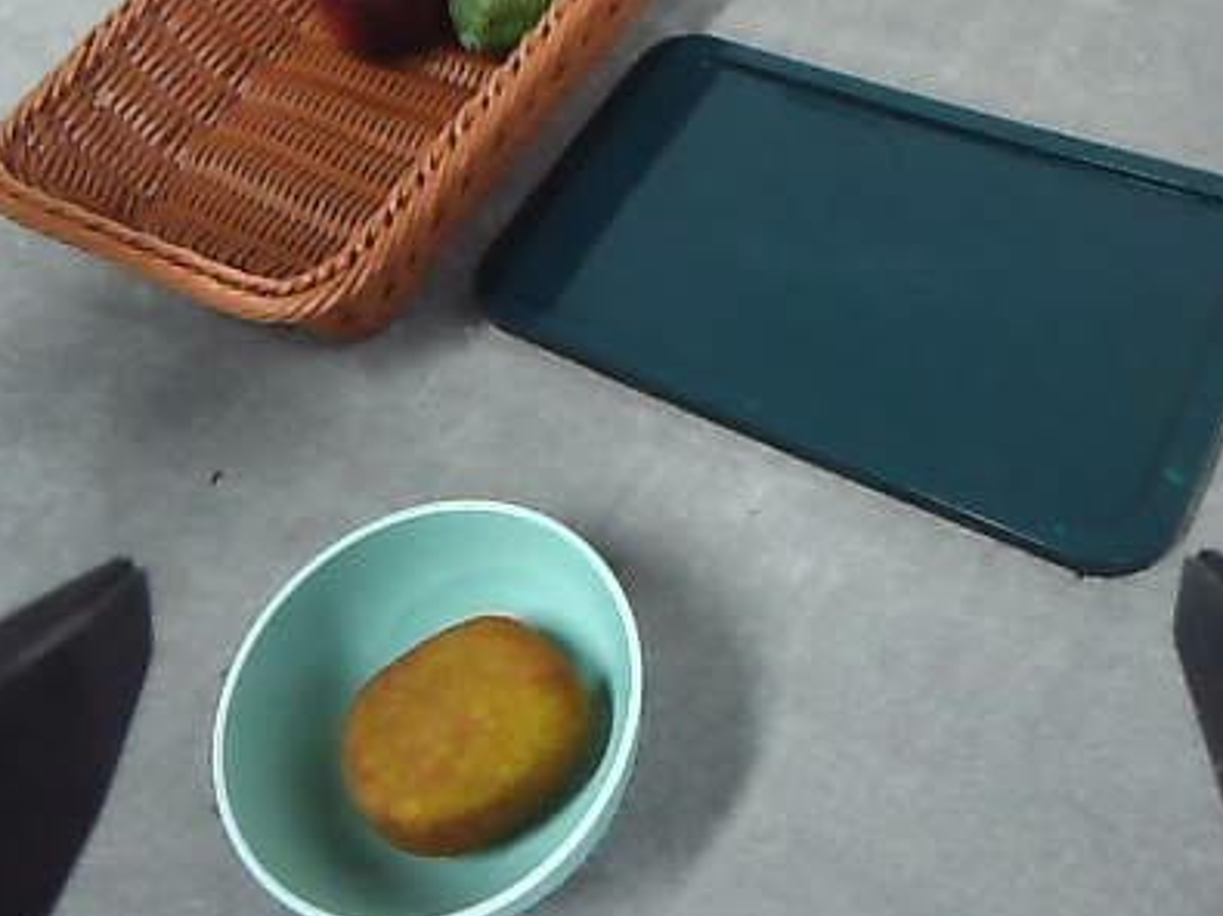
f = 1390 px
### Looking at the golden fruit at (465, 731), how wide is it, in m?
0.070 meters

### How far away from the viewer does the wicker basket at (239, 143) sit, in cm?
60.1 centimeters

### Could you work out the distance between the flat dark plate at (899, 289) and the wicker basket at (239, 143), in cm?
29.2 centimeters

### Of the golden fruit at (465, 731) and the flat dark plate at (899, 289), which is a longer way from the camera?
the flat dark plate

